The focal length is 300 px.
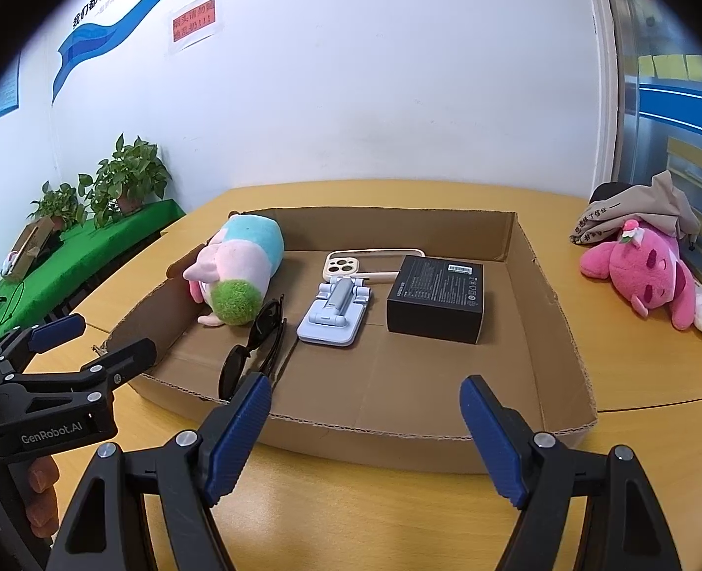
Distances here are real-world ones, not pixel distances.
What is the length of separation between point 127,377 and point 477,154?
3.093 ft

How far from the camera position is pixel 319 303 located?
0.369 m

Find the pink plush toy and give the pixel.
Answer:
(644,268)

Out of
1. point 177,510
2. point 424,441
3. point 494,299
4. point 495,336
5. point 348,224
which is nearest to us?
point 177,510

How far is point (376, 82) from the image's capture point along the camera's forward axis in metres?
0.744

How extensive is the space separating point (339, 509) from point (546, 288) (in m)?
0.269

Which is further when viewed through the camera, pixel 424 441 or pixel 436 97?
pixel 436 97

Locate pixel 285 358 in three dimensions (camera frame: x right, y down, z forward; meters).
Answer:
(-0.070, 0.077, 0.313)

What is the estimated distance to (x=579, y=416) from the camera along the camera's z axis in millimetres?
150

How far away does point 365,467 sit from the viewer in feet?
0.686

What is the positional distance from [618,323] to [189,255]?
23.44 inches

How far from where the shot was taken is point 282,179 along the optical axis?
997 mm

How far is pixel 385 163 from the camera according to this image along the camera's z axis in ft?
2.904

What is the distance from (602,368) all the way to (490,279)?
0.670ft

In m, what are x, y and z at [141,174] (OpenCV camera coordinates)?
(-0.819, -0.435, 0.920)

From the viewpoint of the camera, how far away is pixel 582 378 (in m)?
0.158

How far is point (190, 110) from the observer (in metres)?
0.901

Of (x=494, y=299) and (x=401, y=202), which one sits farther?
(x=401, y=202)
